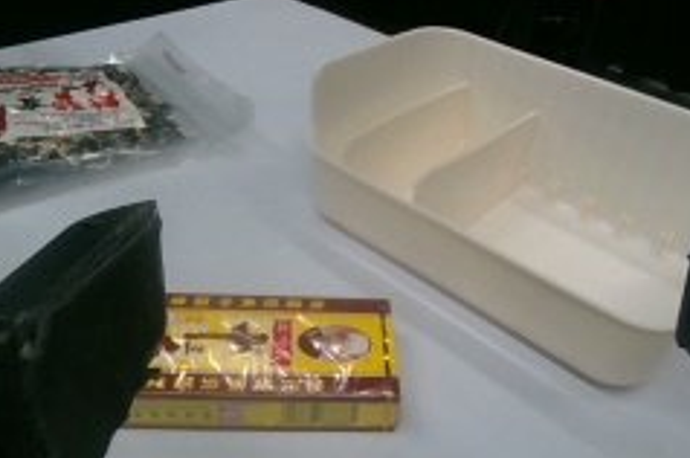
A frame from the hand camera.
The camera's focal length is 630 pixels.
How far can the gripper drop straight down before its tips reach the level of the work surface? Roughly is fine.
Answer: 16 cm.
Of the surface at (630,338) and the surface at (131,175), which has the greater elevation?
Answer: The surface at (630,338).
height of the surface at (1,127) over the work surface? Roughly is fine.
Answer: 3 cm.
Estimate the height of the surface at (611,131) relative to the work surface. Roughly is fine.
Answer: 7 cm.
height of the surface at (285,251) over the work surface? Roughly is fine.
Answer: 0 cm.
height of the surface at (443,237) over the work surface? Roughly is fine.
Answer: 4 cm.
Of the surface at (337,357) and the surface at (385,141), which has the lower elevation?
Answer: The surface at (337,357).
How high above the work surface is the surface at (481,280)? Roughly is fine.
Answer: 3 cm.
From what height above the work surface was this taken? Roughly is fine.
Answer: 24 cm.
